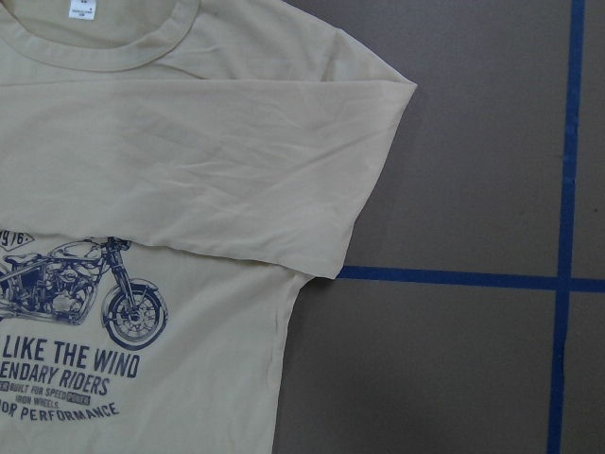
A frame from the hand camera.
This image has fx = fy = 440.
If you stretched a string from the spot at pixel (305, 154) straight to the spot at pixel (450, 153), how long would it be (mm)? A rough figure will do.
around 110 mm
distance camera the spot at pixel (164, 177)
Use mm. A rough figure will do.
around 339 mm
Find out if the spot at pixel (473, 310) is farther than 200 mm from the camera
(yes/no)
yes
I want to know how far the spot at pixel (184, 345) is from the camera. Use mm. A rough figure will do.
around 329 mm
Compute the depth of the spot at pixel (450, 153) in camera coordinates. Use mm. A rough figure will do.
around 334 mm
Can you tell how far the spot at pixel (305, 154) is from the camera (mm)? A rough figure will do.
around 331 mm
